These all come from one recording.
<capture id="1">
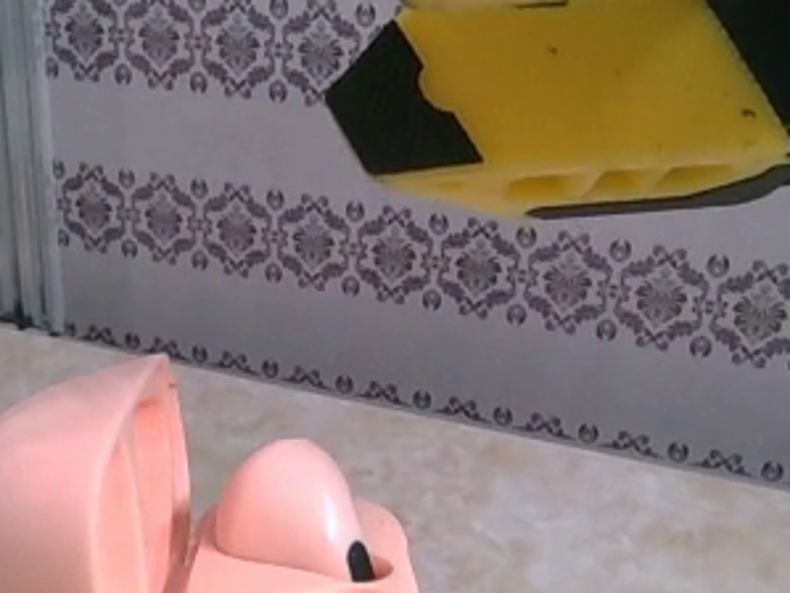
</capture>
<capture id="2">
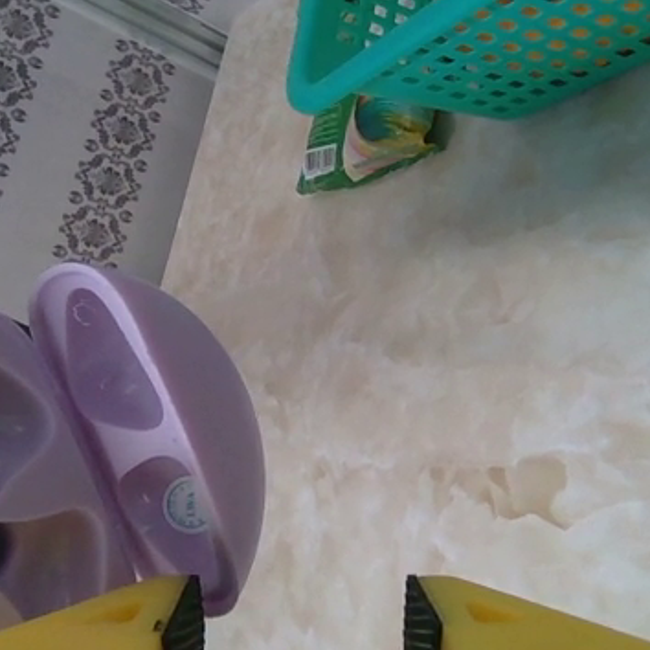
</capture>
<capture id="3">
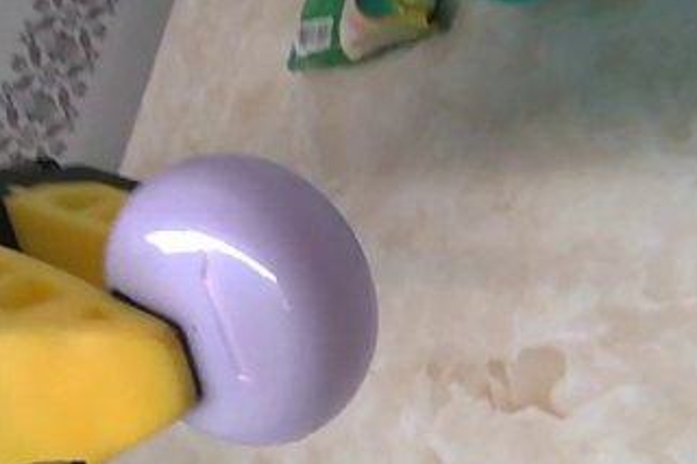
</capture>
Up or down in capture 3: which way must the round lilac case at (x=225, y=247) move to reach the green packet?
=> up
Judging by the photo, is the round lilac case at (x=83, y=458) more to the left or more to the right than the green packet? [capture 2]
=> left
